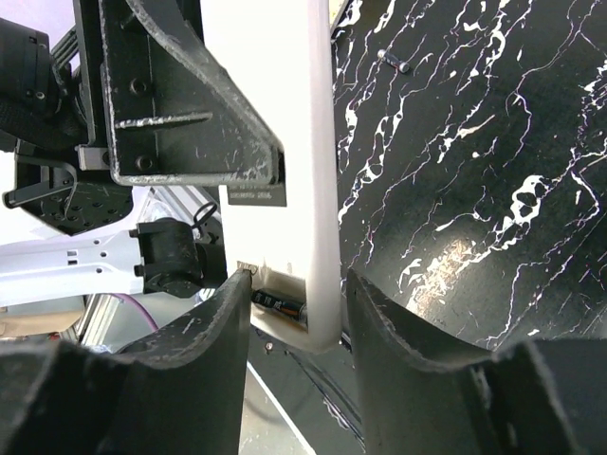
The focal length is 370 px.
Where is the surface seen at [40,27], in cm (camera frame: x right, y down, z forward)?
(-35.8, -27.4, 49.3)

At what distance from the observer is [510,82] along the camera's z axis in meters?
0.34

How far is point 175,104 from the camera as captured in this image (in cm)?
14.1

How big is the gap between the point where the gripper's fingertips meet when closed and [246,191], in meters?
0.04

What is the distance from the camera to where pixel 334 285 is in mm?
120

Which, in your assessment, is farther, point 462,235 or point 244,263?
point 462,235

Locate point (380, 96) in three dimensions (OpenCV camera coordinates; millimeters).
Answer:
(84, -155, 423)

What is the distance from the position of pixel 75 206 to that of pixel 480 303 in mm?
333

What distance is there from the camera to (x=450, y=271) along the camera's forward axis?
349 mm

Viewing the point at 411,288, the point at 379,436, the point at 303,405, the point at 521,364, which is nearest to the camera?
the point at 521,364

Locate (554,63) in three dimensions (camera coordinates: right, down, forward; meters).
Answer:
(0.212, -0.144, 0.314)

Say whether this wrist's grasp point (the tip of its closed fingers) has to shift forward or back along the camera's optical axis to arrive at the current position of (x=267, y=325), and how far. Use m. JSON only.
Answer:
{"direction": "back", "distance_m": 0.018}

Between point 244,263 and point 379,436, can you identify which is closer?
point 379,436

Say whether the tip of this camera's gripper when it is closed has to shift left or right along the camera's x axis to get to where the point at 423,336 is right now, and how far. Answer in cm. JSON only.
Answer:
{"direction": "right", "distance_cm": 2.7}

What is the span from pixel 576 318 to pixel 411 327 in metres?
0.27

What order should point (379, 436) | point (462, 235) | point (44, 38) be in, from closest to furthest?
point (379, 436)
point (44, 38)
point (462, 235)

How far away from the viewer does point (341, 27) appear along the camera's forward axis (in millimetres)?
473

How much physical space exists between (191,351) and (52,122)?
0.20 m

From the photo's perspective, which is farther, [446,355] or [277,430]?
[277,430]

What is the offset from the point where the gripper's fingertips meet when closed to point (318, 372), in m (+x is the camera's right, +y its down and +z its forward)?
(0.014, 0.143, 0.278)

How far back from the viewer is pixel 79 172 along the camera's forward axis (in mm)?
237

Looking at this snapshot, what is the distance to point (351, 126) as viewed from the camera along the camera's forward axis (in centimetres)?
44.4

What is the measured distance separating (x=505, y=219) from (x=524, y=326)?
0.301ft

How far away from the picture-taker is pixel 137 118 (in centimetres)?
14.9

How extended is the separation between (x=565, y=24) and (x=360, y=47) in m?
0.21

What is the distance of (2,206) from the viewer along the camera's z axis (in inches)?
9.92
